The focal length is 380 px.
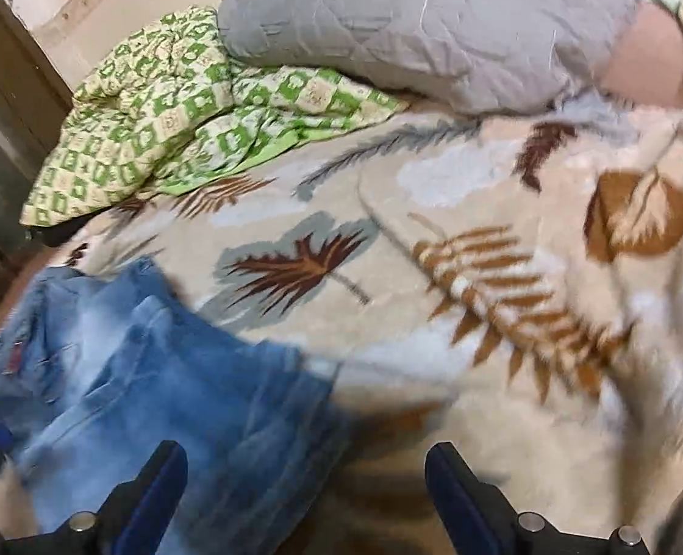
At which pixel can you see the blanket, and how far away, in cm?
(509,291), 22.4 cm

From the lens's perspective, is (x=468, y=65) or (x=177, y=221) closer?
(x=468, y=65)

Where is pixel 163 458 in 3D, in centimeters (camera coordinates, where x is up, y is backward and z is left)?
(-5.0, -8.9, 5.1)

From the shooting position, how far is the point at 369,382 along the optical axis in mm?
207

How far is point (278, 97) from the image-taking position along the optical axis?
0.472m

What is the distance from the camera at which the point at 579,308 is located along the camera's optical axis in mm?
195

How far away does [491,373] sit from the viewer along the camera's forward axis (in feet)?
0.620

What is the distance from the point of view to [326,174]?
0.386 metres

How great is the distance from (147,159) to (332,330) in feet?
1.328

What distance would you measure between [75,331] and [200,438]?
0.187 m

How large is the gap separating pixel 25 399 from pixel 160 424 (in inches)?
7.58

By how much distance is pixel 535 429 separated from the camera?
16.0 cm

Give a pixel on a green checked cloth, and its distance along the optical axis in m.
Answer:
(187, 114), 0.450 m

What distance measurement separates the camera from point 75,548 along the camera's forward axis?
0.047 m

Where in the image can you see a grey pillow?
(418, 4)

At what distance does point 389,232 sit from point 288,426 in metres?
0.178

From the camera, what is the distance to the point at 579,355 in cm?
17.6

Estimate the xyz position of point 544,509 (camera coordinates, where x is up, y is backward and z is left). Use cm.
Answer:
(-10.0, -13.0, -9.9)

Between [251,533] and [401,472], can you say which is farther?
[401,472]

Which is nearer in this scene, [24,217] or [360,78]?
[360,78]
